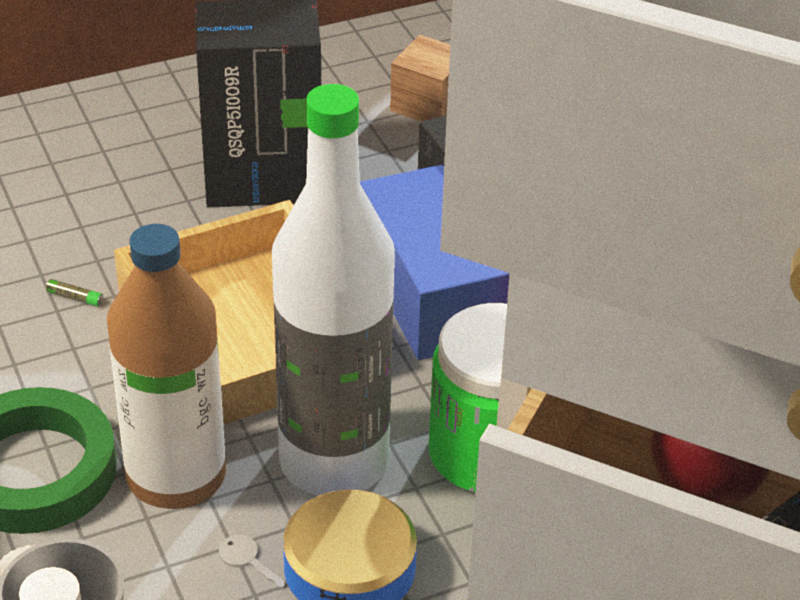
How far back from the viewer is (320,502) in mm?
1134

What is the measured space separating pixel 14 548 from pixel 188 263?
286 millimetres

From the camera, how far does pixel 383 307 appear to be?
109.1cm

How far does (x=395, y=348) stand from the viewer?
1.29 meters

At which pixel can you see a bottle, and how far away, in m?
(333,313), 1.071 m

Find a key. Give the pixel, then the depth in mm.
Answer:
(245, 556), 1141 mm

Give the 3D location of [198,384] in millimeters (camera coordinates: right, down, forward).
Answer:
(-127, 53, 1108)

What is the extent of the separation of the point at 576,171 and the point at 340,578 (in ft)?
1.71

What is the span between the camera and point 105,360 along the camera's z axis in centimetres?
127.7

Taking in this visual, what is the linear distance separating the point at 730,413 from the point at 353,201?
0.33 meters

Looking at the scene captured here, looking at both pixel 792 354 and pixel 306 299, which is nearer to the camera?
pixel 792 354

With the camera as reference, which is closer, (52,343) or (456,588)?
(456,588)

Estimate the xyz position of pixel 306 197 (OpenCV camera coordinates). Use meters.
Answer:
(-0.056, -0.061, 1.050)

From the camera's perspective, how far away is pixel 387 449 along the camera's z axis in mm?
1193

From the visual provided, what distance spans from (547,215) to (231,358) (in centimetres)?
65.9

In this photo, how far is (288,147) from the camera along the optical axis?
1375 mm

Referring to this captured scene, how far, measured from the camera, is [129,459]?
1159mm

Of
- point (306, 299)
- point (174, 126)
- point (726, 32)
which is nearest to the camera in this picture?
point (726, 32)

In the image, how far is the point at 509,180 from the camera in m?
0.64
